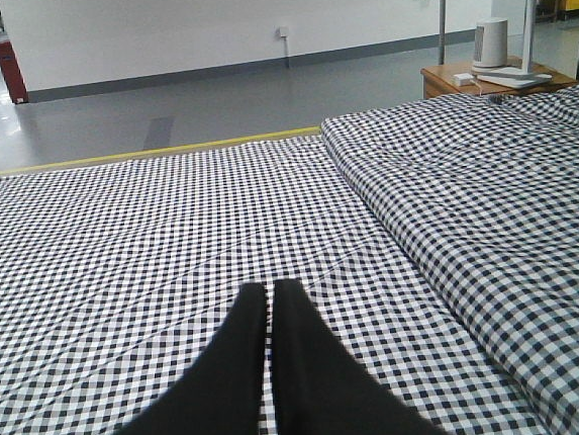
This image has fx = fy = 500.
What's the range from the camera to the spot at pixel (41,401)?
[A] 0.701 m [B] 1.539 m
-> A
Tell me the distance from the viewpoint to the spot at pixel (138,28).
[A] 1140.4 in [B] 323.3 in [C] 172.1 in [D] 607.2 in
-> C
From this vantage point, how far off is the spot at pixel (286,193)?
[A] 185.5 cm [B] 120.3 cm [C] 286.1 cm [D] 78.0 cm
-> B
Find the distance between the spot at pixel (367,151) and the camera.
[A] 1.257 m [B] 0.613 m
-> A
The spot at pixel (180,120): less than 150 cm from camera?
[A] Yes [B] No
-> B
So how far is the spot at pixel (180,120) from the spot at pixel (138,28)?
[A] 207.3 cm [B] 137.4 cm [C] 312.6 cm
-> B
